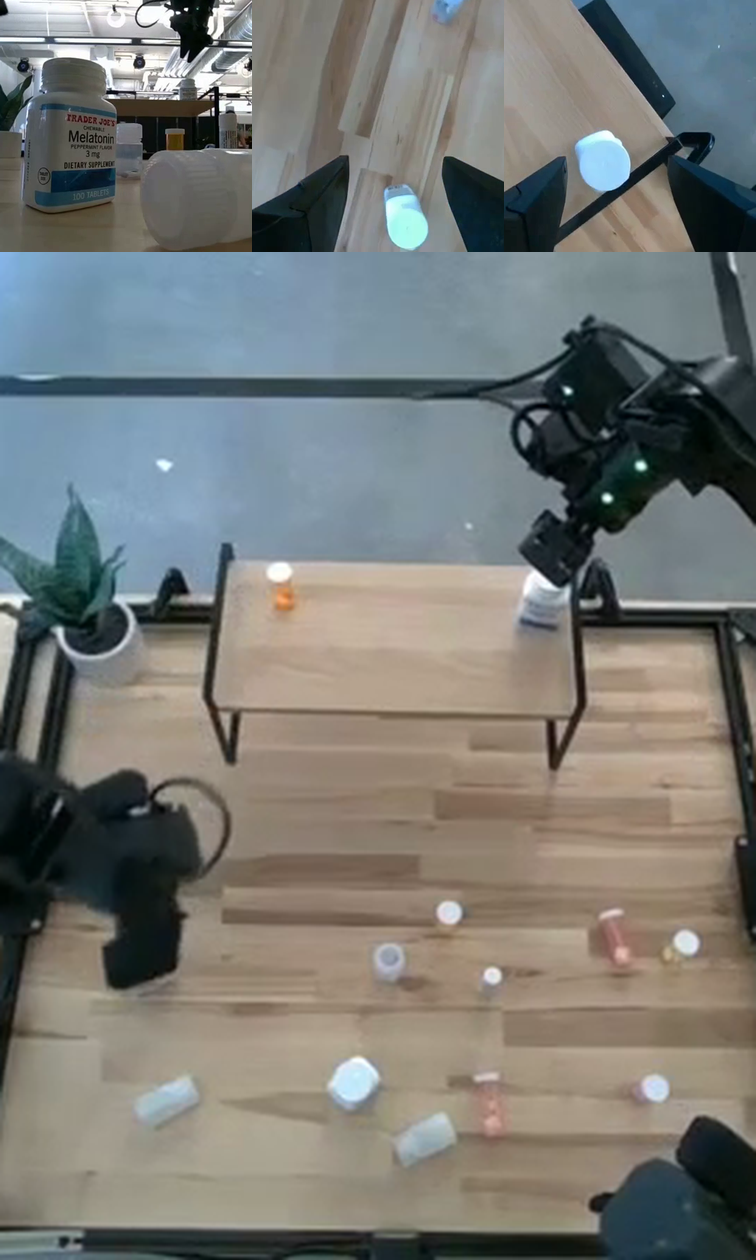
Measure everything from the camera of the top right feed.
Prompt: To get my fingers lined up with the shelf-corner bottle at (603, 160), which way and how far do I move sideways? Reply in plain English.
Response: Around 8 mm to the left.

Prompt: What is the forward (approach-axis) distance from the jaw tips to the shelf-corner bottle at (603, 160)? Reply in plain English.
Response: 56 mm or so.

